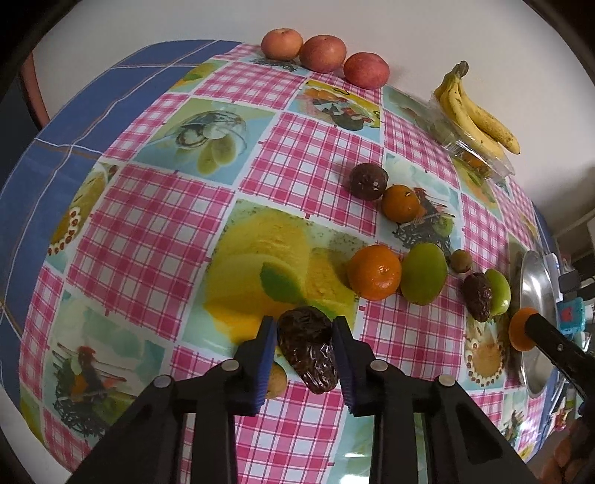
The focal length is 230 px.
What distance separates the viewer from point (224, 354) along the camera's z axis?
132 mm

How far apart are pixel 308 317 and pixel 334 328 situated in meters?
0.019

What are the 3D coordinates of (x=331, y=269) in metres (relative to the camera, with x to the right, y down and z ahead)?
(0.022, 0.006, 0.168)

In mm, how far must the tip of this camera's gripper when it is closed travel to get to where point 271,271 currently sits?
44

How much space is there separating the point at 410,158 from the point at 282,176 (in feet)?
0.540

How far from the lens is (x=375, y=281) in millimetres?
144

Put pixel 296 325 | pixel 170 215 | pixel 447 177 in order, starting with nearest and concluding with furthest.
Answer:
pixel 296 325 < pixel 170 215 < pixel 447 177

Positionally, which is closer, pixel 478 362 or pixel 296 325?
pixel 296 325

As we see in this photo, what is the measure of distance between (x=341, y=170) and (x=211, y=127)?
0.138m

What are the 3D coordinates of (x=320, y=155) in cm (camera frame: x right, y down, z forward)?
(1.9, -10.3, 20.4)

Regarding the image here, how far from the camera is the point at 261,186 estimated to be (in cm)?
17.9

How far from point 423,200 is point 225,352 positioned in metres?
0.236

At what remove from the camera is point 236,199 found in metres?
0.169

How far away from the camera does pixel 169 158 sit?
0.168 m

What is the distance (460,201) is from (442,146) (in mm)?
116

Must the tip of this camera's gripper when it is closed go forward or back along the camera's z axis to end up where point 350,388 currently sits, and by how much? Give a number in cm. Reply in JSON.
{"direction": "back", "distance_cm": 5.9}

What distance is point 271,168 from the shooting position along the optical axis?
188 millimetres

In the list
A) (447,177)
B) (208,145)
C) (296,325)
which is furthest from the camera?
(447,177)

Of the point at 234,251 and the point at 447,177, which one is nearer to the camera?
the point at 234,251

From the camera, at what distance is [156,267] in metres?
0.138

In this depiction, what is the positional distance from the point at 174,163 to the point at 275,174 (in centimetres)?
9.4

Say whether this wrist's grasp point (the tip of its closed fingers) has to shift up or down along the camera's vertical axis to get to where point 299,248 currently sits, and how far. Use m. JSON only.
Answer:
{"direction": "up", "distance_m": 0.045}

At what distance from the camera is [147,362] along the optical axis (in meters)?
0.116

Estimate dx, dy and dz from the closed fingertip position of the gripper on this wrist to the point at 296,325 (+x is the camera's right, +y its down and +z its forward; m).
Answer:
(-0.002, 0.000, -0.008)

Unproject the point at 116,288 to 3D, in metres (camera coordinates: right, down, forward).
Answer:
(-0.133, 0.019, 0.124)

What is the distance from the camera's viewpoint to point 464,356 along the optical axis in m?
0.171
